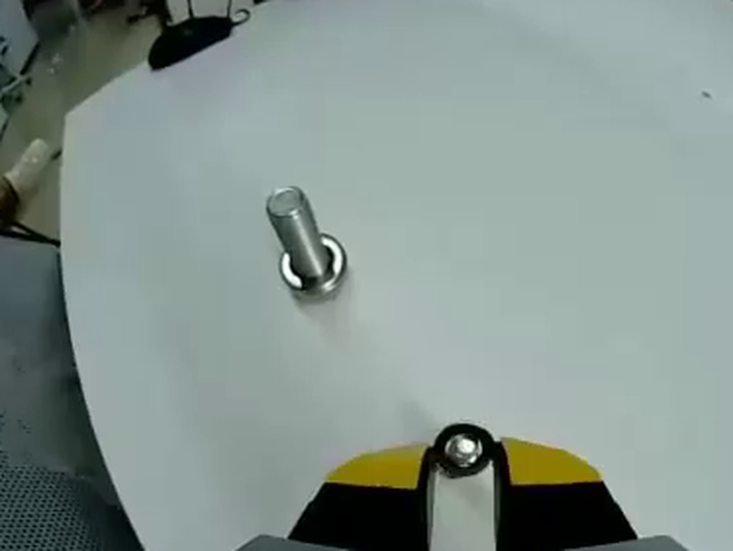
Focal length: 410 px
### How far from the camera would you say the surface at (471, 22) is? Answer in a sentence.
The camera sees the surface at (471, 22) at a depth of 37.9 centimetres.

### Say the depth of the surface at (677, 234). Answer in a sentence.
The estimated depth of the surface at (677, 234) from the camera is 21.8 centimetres.

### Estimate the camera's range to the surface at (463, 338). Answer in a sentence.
Along the camera's viewing axis, the surface at (463, 338) is 20.6 centimetres out.

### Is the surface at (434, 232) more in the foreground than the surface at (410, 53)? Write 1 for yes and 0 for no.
1

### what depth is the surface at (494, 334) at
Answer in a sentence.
The camera depth at the surface at (494, 334) is 20.4 centimetres.

